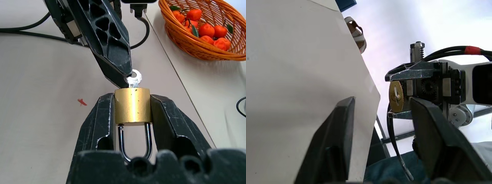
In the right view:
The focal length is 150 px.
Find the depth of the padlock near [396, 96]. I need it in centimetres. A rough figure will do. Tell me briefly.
Estimated at 12 centimetres.
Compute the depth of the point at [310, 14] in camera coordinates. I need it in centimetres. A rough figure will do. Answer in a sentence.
That's 35 centimetres.
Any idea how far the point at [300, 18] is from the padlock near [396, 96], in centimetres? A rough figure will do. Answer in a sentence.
They're about 29 centimetres apart.
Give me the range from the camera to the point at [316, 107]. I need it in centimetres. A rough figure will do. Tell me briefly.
Depth: 24 centimetres.
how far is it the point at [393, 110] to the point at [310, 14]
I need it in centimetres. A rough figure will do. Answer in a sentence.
My estimate is 33 centimetres.
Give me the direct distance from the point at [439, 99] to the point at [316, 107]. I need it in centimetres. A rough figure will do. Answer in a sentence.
They're about 17 centimetres apart.
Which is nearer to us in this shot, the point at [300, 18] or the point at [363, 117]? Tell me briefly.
The point at [300, 18], I think.
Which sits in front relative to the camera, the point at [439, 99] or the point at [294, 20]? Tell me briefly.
Looks like the point at [439, 99].
